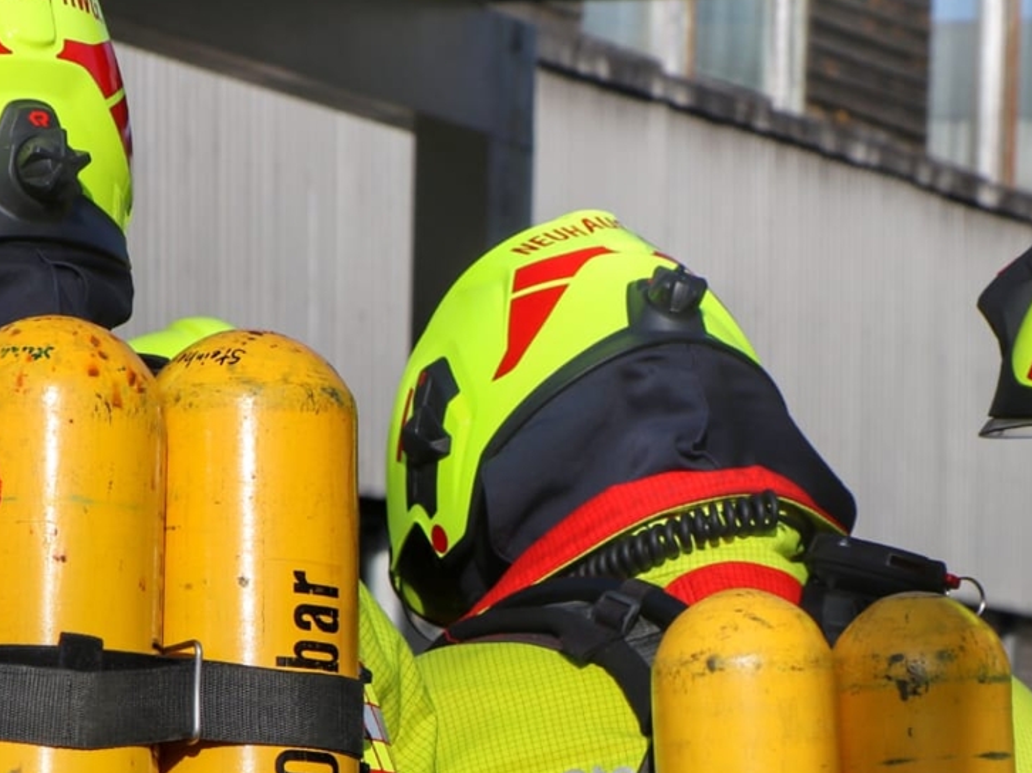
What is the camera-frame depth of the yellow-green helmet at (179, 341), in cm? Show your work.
Opposite edges: (139, 356), (224, 320)
True size parallel to the image plane ≈ 12.4 cm
Size in the image = √((224 - 139)² + (356 - 320)²) = 92 px
Focal length ≈ 2980 px
Depth = focal length × true size / size in the image = 2980 × 12.4 / 92 = 401.7 cm
